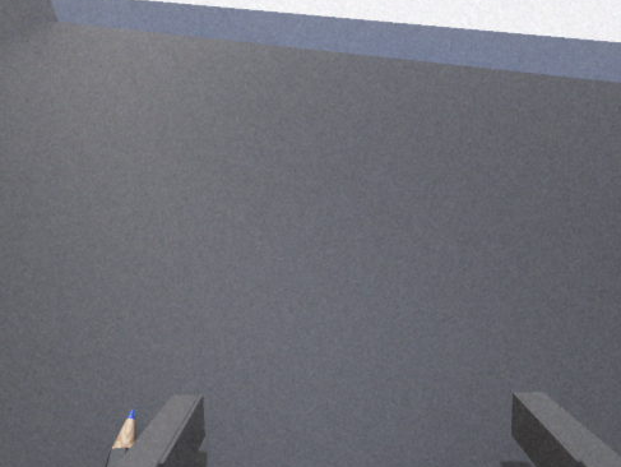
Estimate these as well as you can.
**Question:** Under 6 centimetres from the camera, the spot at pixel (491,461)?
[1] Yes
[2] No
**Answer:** [2]

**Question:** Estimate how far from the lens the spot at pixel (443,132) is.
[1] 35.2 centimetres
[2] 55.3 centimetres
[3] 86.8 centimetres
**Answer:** [1]

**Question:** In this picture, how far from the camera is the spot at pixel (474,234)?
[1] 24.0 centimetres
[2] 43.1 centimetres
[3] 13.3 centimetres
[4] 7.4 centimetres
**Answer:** [1]

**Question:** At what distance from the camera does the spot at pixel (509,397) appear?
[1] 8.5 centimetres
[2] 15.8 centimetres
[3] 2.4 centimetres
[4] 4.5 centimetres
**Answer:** [2]

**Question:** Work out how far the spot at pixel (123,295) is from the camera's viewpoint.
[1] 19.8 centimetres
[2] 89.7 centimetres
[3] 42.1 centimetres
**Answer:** [1]

